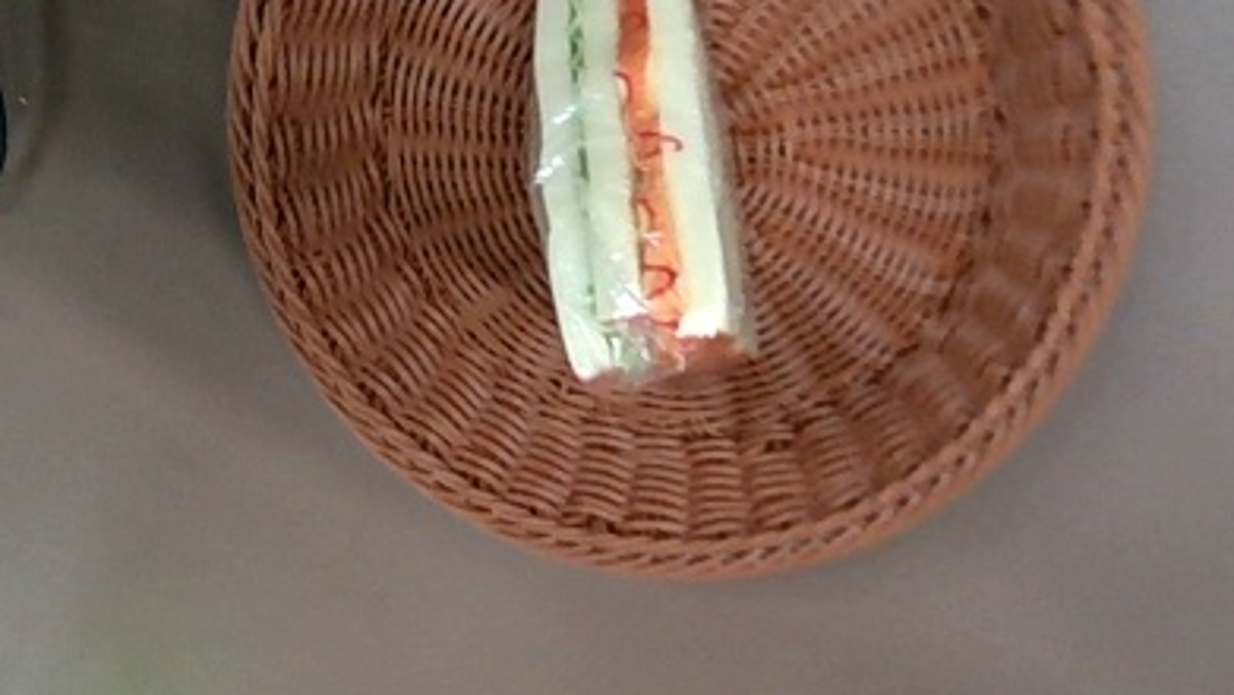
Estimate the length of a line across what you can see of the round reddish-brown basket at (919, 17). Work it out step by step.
Actual size ≈ 29.0 cm
Edge pixels: (231, 115), (1147, 115)
Apparent size = 1147 - 231 = 916 px
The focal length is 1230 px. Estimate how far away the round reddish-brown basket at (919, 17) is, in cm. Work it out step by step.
Distance = focal length · actual size / apparent size = 1230 · 29.0 / 916 = 38.9 cm
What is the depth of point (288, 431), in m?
0.499
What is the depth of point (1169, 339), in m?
0.435
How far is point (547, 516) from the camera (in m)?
0.439
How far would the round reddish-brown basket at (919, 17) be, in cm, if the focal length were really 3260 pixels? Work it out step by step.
Distance = focal length · actual size / apparent size = 3260 · 29.0 / 916 = 103.2 cm
